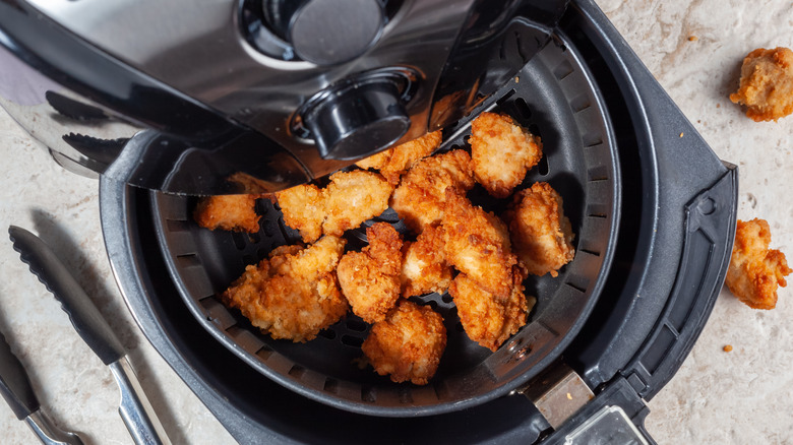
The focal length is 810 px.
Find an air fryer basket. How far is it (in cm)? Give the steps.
Pixel: (462, 362)
Opposite edges: (226, 345), (616, 183)
Size in pixels = sqrt((616 - 226)^2 + (345 - 183)^2) = 422 px
Actual size: about 19.5 cm
Depth = focal length * actual size / size in pixels = 810 * 19.5 / 422 = 37.4 cm
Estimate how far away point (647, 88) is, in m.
0.34
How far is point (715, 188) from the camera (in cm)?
33.5
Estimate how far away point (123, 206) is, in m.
0.33
